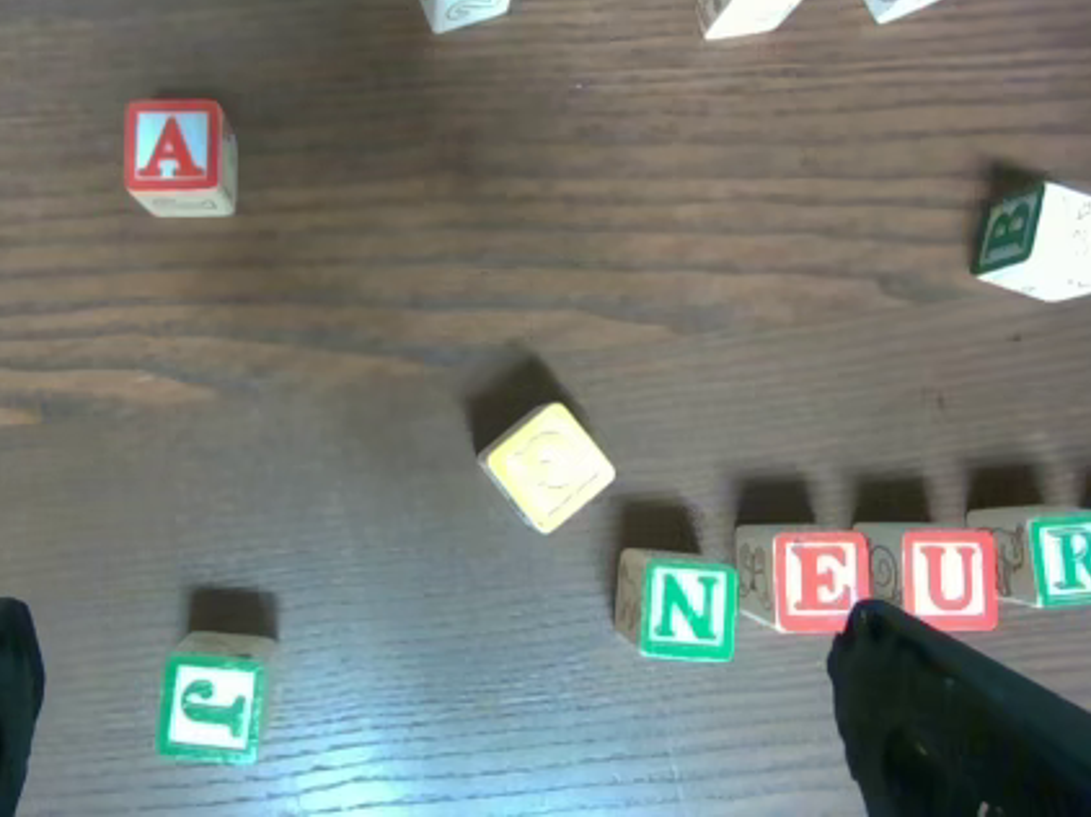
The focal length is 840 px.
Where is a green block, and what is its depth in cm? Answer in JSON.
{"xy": [1076, 549], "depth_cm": 25.9}
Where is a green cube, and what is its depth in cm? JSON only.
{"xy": [673, 601], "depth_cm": 25.7}
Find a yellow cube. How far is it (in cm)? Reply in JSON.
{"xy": [546, 466], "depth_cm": 26.0}
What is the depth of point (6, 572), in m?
0.28
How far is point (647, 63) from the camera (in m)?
0.31
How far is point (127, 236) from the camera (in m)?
0.29
